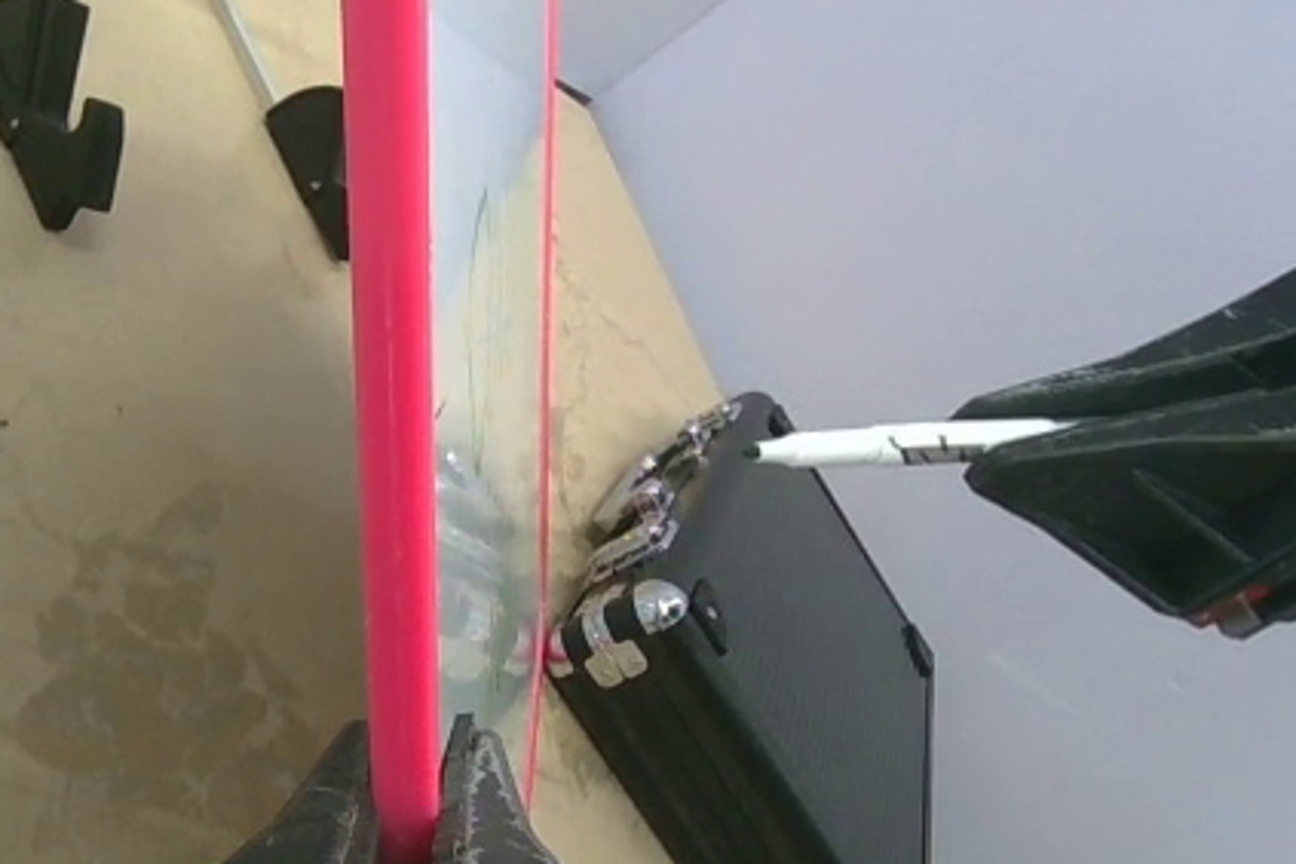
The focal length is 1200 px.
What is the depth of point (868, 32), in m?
0.83
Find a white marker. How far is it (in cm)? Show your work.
Location: (890, 445)
Edges: (755, 449), (1024, 440)
Span in the image = √((1024 - 755)² + (449 - 440)²) = 269 px
Real span ≈ 6.5 cm
Distance from the camera = focal length × real span / span in the image = 1200 × 6.5 / 269 = 29.0 cm
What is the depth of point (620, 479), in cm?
61.3
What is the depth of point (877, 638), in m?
0.64
